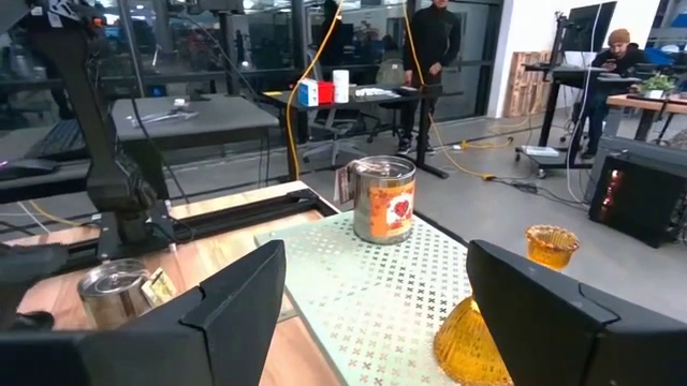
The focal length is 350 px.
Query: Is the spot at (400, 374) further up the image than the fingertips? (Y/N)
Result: N
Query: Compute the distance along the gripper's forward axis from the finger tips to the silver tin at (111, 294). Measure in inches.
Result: 10.0 in
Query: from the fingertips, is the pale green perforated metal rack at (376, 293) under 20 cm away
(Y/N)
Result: N
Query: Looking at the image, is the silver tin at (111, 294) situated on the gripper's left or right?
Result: left
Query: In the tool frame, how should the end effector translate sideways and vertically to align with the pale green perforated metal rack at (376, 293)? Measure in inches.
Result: 0.6 in right and 6.4 in down
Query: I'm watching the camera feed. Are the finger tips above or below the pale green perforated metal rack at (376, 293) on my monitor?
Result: above
